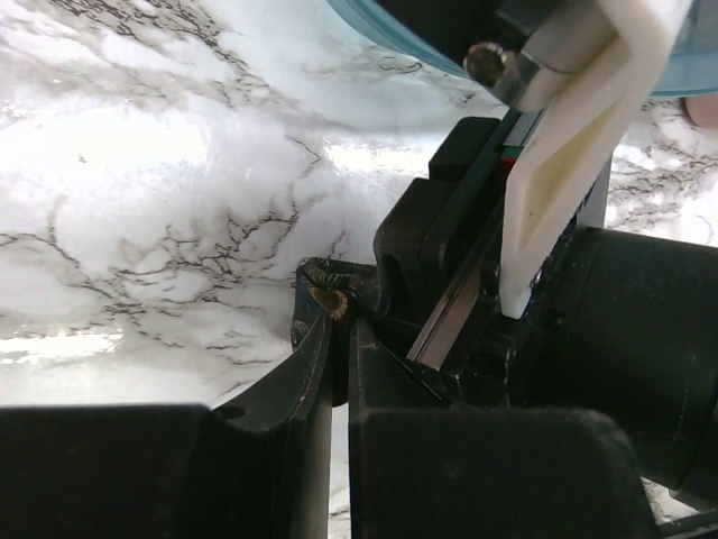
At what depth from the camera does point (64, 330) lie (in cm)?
17.4

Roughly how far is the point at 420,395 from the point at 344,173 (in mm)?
140

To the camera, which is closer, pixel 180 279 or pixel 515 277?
pixel 515 277

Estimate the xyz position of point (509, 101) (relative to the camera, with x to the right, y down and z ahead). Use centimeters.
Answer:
(2.1, -2.5, 6.3)

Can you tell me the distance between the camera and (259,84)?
18.3 centimetres

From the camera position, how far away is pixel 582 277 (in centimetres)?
9.5

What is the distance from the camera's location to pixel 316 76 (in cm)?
19.1

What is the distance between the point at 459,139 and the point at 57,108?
149 mm

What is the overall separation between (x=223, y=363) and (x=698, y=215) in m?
0.31

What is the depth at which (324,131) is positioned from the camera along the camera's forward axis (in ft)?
0.64

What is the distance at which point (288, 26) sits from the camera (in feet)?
0.60

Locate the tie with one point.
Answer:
(329, 298)

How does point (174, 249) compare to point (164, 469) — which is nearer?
point (164, 469)

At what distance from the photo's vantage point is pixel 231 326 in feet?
0.65

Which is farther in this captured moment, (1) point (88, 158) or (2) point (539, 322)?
(1) point (88, 158)

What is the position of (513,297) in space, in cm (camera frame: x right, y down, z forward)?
(2.7, 0.4, 7.9)

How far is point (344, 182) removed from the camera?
0.20m

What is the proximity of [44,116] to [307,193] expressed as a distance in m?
0.10
